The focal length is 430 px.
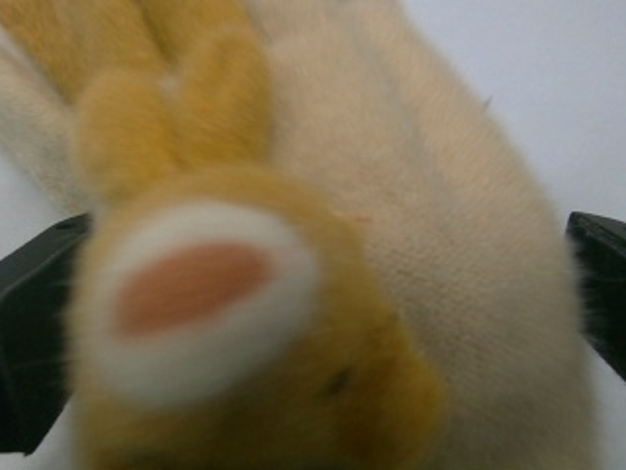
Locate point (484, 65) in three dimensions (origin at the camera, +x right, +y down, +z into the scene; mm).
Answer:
(48, -47, 117)

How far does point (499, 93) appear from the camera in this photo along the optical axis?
115mm

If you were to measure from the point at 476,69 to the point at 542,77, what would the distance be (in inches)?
0.74

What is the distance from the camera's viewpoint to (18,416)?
57mm

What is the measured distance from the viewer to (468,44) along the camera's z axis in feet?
0.389

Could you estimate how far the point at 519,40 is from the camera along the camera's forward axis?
0.391 ft

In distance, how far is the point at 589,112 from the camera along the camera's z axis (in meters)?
0.115

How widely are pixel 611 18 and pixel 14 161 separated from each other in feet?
0.542

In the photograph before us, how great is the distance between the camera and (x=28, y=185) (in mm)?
100

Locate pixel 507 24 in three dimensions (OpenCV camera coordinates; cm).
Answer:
(5.6, -6.0, 12.0)

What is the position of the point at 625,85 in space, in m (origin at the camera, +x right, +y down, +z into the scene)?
(0.087, -0.042, 0.117)

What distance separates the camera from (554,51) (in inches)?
4.67

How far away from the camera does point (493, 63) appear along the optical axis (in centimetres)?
11.7

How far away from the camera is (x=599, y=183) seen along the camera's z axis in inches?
4.34
